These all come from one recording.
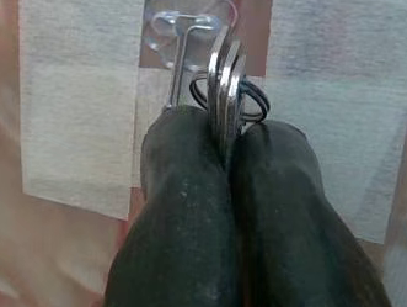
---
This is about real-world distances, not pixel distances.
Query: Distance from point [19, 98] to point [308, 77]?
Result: approx 0.081 m
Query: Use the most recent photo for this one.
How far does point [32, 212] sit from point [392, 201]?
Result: Around 0.104 m.
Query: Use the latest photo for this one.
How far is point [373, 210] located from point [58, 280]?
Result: They're about 0.100 m apart.
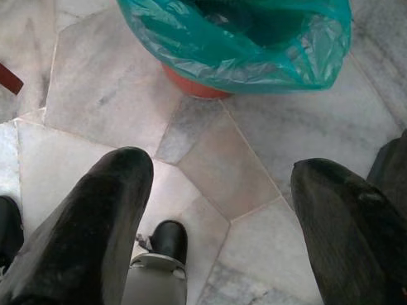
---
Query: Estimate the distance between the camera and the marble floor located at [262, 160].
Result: About 0.668 m.
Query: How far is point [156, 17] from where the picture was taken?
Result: It's about 0.389 m away.
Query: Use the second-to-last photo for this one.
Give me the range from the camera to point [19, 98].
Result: Roughly 0.139 m from the viewpoint.
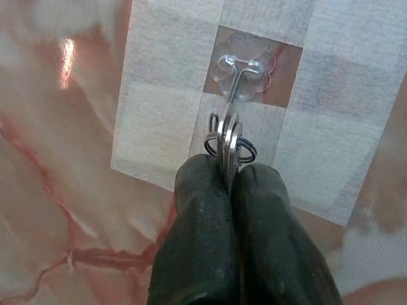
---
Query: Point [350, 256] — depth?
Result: 0.130 m, roughly.
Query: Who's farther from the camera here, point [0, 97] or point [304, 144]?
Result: Probably point [0, 97].
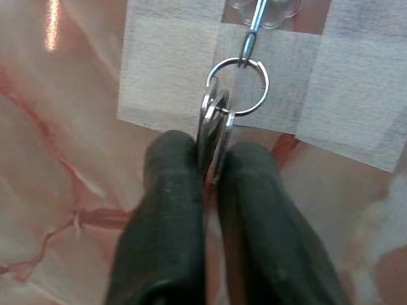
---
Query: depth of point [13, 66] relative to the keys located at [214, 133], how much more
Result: Roughly 0.033 m farther from the camera.
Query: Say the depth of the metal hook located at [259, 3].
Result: It's roughly 0.107 m from the lens.
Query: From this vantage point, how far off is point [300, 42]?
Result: That's 0.110 m.
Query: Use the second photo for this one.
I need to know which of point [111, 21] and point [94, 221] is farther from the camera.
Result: Point [111, 21].
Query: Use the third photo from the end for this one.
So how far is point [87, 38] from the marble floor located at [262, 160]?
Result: 0.433 m
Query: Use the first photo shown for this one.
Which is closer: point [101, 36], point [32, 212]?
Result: Point [101, 36] is closer to the camera.
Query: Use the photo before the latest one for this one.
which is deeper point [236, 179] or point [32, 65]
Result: point [32, 65]
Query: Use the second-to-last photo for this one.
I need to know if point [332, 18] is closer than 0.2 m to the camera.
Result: Yep
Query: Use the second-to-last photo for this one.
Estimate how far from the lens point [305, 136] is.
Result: Looks like 0.119 m.
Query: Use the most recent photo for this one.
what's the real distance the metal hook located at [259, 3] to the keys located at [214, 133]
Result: It comes to 0.044 m.
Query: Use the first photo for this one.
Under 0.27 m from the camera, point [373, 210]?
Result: Yep
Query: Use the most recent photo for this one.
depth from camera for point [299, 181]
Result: The depth is 0.131 m.
